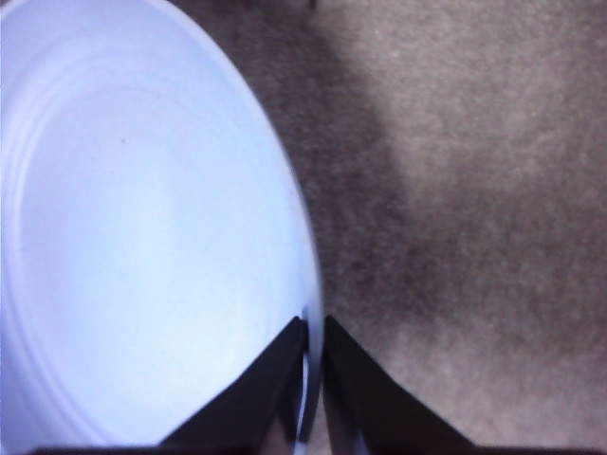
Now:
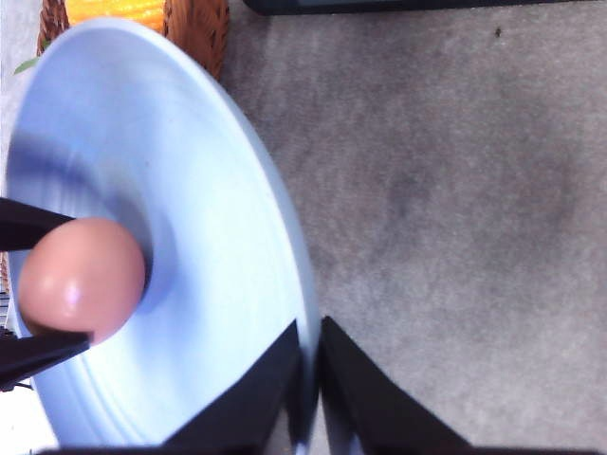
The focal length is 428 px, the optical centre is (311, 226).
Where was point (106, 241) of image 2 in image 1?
out of view
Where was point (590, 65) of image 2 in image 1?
[439, 65]
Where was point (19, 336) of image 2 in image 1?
out of view
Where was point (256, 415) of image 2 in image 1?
on the gripper
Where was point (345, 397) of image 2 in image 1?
on the gripper
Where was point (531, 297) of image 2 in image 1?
hidden
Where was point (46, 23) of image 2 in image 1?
out of view
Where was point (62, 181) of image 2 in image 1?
out of view
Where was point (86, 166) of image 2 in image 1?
out of view
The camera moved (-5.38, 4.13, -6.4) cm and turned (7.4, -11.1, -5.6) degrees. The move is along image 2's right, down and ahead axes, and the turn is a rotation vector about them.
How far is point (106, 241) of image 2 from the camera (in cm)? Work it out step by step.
Same point in image 1: out of view, so can't triangulate
Estimated depth ≈ 17.6 cm
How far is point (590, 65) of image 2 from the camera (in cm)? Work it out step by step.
Same point in image 1: (439, 65)
Lens distortion: small
Without the rotation = (439, 65) rotated by (-7.4, 11.1, 5.6) degrees = (543, 133)
Shift in y = 133 - 65 = 68 px
Pixels from centre = 133 - 226 = -93 px
Depth = (focal length * move down - pixels from centre * move ahead) / shift = (428 * 4.13 - (-93) * (-6.4)) / 68 = (1767.64 - 595.2) / 68 = 1172.44 / 68 = 17.2 cm
